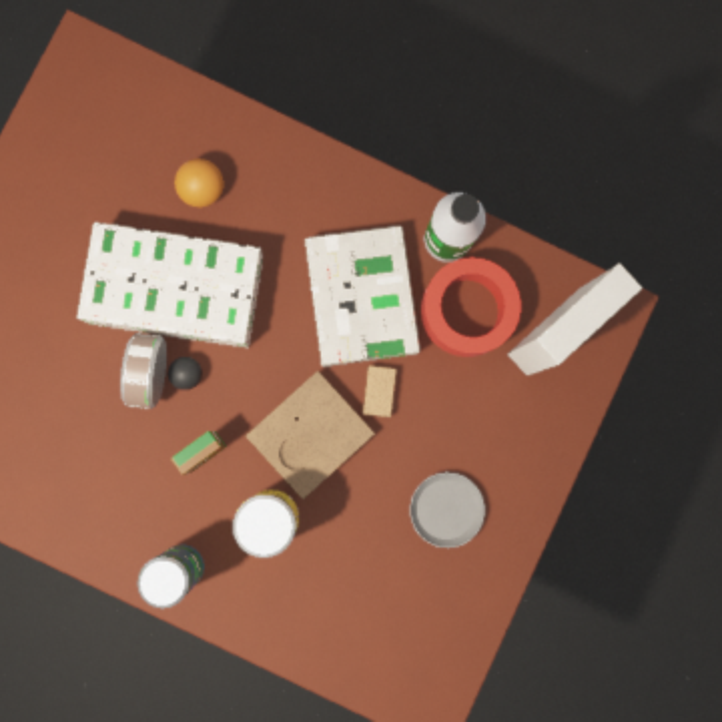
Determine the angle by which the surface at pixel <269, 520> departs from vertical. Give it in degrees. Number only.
90
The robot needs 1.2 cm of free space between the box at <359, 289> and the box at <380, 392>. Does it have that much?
no
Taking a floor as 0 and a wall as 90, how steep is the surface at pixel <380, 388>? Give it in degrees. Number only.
0
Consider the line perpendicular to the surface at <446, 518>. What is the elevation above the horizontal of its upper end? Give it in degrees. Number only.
90
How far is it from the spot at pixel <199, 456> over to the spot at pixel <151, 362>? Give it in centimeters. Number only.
11.8
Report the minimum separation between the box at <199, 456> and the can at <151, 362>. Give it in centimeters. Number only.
6.1
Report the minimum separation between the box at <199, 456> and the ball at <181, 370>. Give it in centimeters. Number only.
5.6
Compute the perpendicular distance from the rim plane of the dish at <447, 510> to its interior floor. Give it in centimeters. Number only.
1.1
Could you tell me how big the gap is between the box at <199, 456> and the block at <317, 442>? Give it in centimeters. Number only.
2.7
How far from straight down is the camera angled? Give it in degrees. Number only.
5
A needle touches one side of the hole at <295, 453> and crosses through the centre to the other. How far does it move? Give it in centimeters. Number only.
3.9
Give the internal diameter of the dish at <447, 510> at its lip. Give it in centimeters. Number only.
8.6
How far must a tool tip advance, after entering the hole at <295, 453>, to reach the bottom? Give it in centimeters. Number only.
0.7
